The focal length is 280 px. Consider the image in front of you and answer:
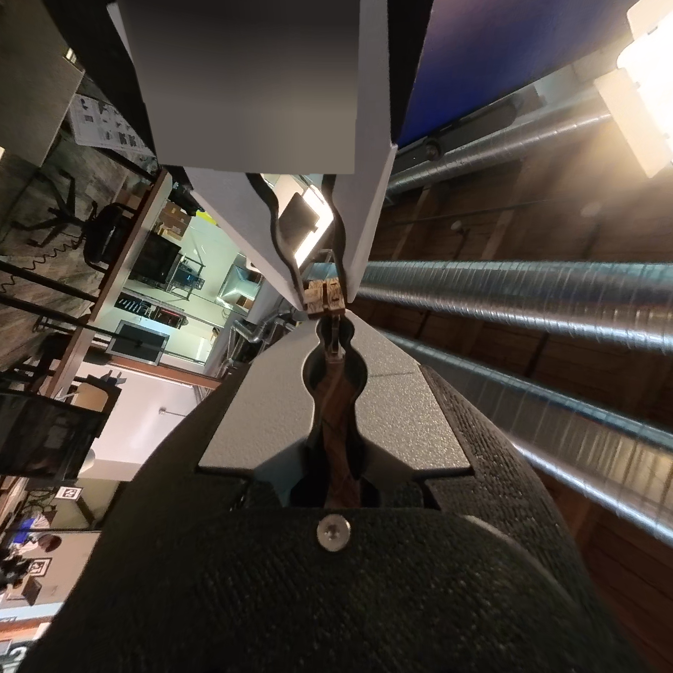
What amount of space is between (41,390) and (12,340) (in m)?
0.94

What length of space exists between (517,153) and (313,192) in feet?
8.83

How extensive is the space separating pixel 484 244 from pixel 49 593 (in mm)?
8120

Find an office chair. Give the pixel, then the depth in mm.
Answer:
(98,233), 2340 mm

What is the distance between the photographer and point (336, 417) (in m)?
3.73

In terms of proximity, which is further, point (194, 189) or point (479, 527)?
point (194, 189)

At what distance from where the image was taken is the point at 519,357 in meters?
2.35

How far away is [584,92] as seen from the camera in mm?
1908

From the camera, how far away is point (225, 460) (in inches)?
2.61

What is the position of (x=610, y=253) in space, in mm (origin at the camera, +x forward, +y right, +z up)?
(2144, 2083, 632)

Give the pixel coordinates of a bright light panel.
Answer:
[641, 87]

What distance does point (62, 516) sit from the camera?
15.531ft

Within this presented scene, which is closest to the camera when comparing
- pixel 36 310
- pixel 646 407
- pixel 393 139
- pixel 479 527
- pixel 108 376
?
pixel 479 527

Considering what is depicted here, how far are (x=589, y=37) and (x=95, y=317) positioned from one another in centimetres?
285.9

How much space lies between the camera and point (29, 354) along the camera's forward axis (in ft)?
11.73

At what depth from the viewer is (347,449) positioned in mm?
3323

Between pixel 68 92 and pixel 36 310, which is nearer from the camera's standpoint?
pixel 68 92

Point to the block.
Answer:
(324, 297)

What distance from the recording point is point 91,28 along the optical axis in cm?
6.8

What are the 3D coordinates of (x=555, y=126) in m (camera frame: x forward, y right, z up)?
(2.062, 1.599, 1.532)
